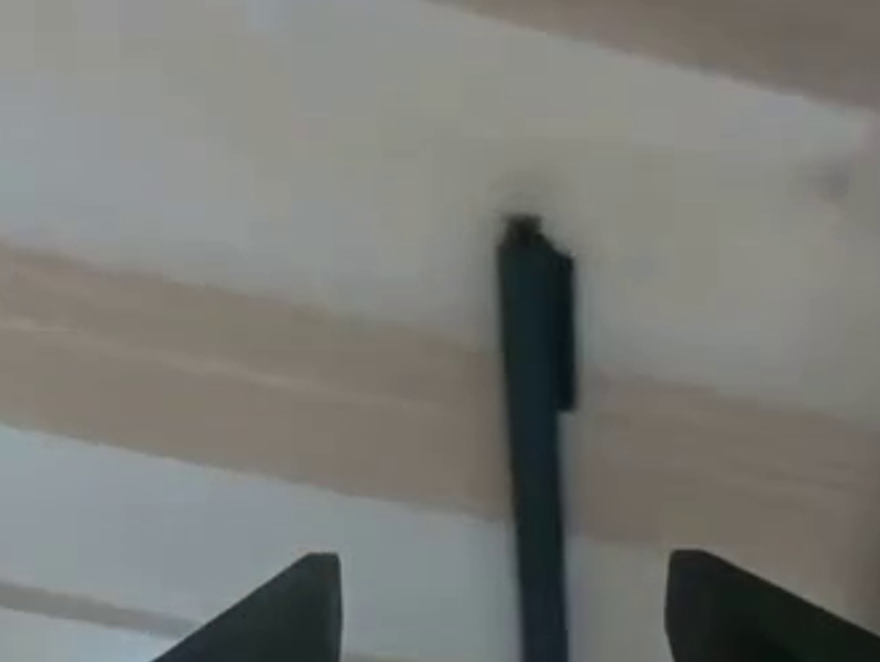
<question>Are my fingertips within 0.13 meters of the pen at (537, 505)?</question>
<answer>yes</answer>
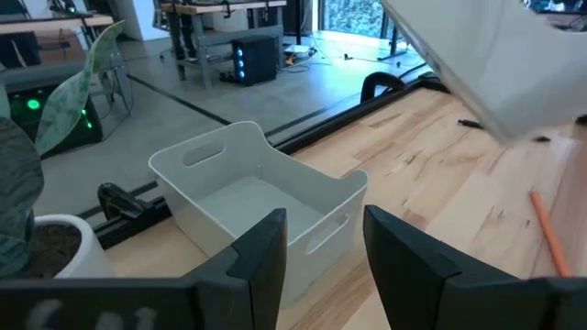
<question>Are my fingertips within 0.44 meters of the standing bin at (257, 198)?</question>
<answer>yes</answer>
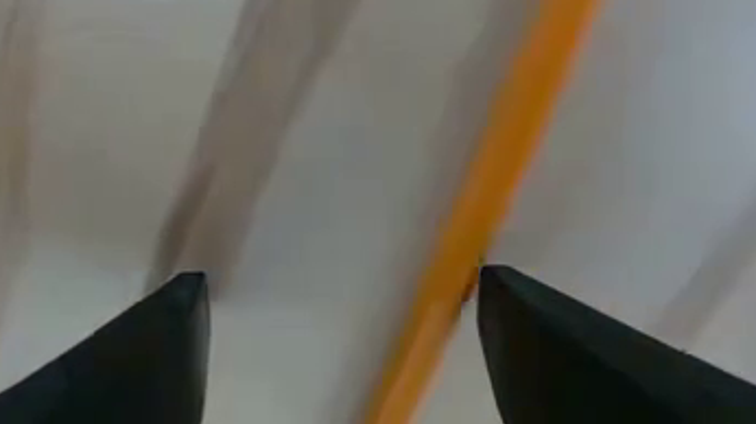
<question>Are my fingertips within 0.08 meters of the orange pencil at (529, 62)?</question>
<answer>yes</answer>
